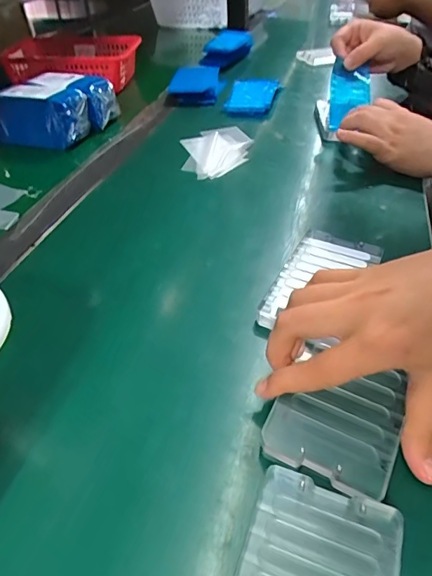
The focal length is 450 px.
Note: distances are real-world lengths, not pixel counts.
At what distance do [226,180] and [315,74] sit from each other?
1.443ft

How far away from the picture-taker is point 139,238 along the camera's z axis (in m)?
0.422

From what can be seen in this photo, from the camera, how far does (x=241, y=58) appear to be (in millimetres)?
871

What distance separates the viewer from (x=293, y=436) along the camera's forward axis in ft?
0.822

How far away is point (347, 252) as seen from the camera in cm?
37.7

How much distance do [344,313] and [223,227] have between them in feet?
0.709

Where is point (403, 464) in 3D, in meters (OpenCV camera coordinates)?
(0.101, 0.095, 0.243)

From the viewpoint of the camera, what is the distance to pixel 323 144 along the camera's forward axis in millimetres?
568

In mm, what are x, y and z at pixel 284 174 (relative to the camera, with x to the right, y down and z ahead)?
(77, -129, 502)

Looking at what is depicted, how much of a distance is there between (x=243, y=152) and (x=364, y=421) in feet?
1.248

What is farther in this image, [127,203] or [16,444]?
[127,203]

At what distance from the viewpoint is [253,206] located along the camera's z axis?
45.7 cm

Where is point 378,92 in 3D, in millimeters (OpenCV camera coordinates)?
(250, -301, 683)

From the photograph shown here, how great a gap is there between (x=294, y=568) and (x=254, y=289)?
0.203 m

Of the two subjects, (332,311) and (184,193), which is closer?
(332,311)

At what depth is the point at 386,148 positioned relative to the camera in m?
0.484

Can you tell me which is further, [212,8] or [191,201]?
[212,8]

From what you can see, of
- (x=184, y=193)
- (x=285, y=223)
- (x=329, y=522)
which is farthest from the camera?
(x=184, y=193)

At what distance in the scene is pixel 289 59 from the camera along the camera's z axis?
0.864m

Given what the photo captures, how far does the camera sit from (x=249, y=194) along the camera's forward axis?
475mm

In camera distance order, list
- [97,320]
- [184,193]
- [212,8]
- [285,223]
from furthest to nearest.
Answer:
[212,8], [184,193], [285,223], [97,320]

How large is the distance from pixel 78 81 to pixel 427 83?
48.4cm

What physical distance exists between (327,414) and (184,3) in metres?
1.084
